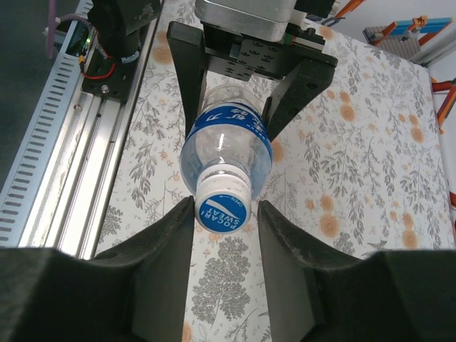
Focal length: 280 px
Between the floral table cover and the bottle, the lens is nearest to the bottle.
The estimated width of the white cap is 0.029 m.
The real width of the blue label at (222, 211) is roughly 0.024 m.
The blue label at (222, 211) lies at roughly 0.143 m from the camera.
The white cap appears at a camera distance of 0.141 m.
